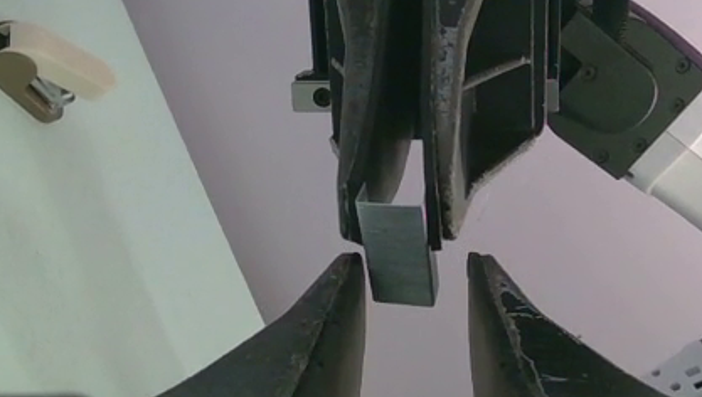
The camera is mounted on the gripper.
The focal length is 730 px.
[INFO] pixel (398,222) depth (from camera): 13.1 cm
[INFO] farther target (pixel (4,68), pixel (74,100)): Pixel (74,100)
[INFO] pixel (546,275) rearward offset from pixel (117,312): 27.5 cm
